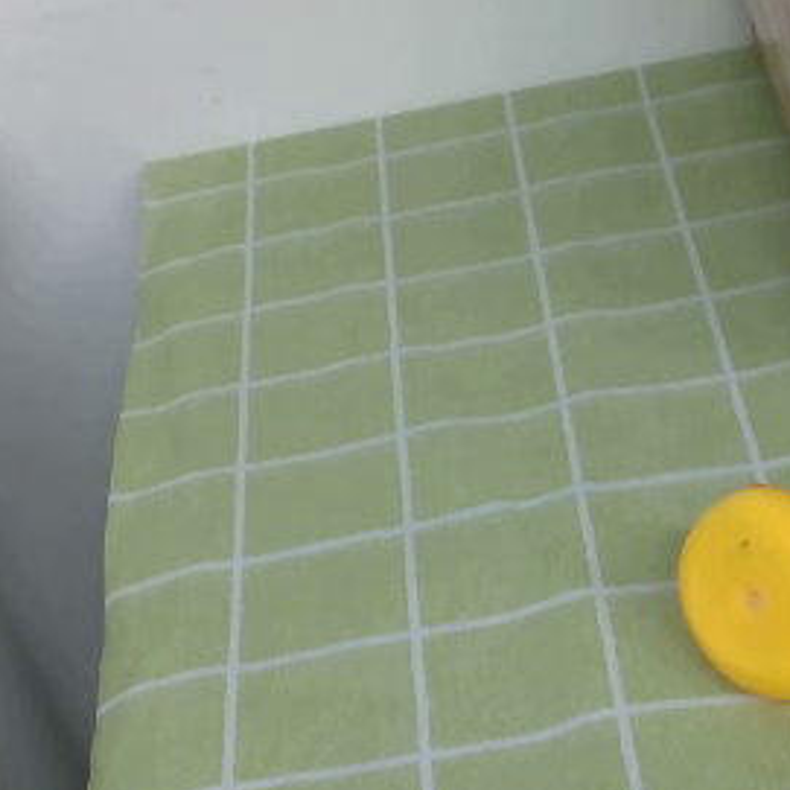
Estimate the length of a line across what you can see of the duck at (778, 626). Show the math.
Actual span ≈ 5.0 cm
Endpoints: (778, 488), (778, 701)
Span in the image = 701 - 488 = 213 px
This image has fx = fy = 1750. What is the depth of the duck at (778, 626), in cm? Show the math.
Depth = focal length · actual span / span in the image = 1750 · 5.0 / 213 = 41.1 cm
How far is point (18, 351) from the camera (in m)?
0.76
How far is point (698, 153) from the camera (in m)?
0.63
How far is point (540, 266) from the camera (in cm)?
59.5
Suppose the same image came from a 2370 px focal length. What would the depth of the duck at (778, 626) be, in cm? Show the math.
Depth = focal length · actual span / span in the image = 2370 · 5.0 / 213 = 55.6 cm
